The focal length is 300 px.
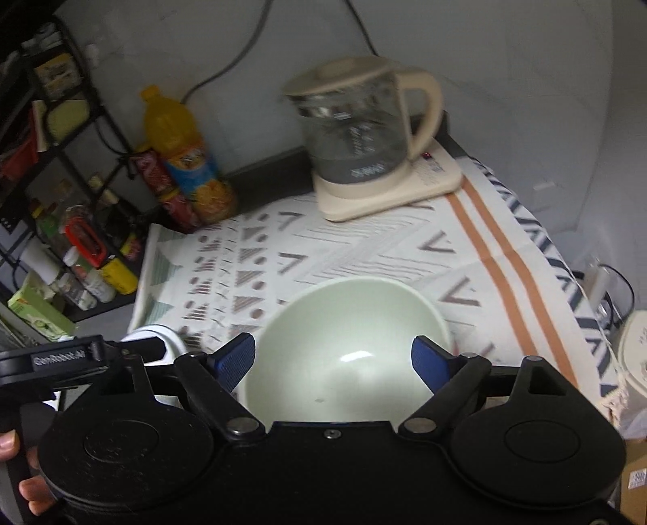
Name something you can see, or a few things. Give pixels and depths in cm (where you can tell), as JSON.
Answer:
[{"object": "cloth", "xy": [364, 250], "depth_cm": 38.1}, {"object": "black wire rack", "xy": [53, 133]}, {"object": "dark cord", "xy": [238, 59]}, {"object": "white plates", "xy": [173, 344], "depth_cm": 33.1}, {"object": "orange bottle", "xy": [186, 153], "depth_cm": 40.5}, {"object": "pale green bowl", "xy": [347, 347], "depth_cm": 25.8}]

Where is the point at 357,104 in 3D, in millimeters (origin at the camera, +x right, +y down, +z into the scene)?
(30, -187, 309)

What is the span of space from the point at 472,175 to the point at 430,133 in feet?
0.297

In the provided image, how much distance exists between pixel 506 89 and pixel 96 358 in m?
0.716

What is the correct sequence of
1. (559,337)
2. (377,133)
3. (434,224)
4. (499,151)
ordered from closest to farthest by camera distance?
(559,337) → (377,133) → (434,224) → (499,151)

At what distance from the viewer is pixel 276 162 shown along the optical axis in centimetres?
52.1

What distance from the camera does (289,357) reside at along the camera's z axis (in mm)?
242

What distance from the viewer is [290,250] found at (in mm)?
418

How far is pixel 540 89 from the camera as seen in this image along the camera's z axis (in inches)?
17.61

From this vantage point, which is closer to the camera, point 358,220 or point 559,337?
point 559,337

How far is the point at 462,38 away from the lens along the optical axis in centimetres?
37.7

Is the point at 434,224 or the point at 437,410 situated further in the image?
the point at 434,224

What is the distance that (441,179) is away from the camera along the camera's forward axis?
15.45 inches

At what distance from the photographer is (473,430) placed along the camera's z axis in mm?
51

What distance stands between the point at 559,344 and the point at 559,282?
0.247 ft

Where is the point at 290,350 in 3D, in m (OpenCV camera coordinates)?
(-0.034, 0.069, 0.243)

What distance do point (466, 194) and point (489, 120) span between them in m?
0.266

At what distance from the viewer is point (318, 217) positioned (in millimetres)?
442
